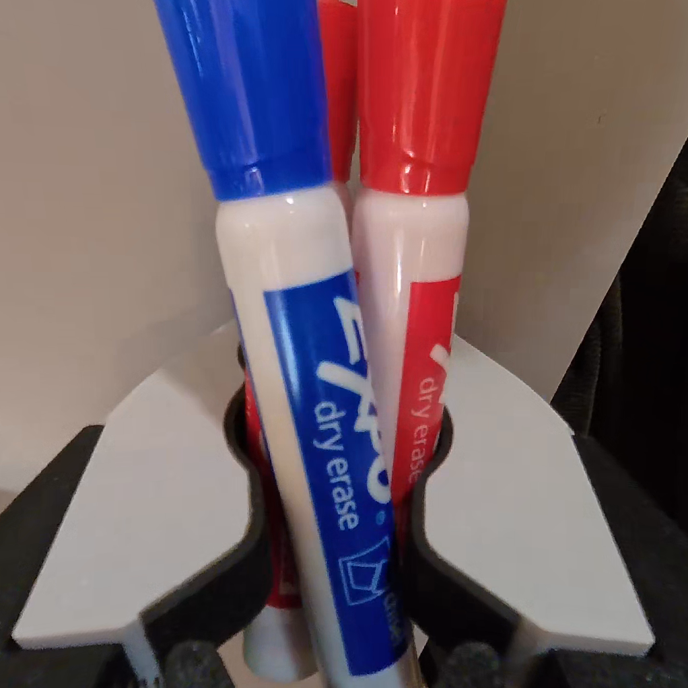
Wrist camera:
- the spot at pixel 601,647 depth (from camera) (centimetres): 6.0
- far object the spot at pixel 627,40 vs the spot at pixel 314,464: spot at pixel 627,40
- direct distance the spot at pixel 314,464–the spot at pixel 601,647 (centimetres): 4.1
